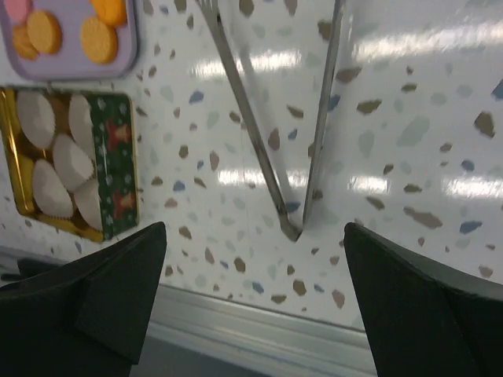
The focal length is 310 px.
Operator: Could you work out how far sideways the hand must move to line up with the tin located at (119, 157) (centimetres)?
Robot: left: 15.8 cm
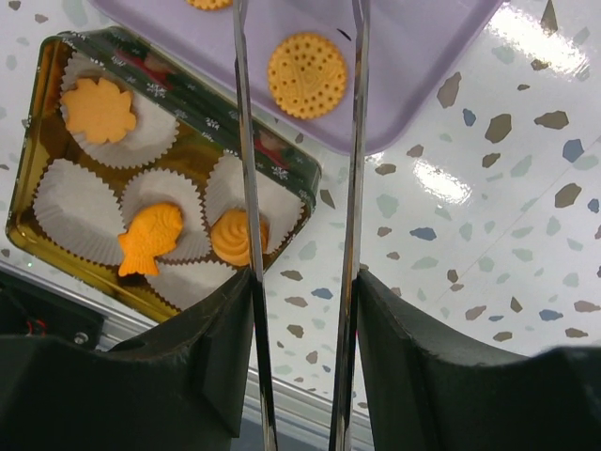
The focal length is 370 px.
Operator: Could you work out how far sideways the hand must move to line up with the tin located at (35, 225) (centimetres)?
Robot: left: 21.0 cm
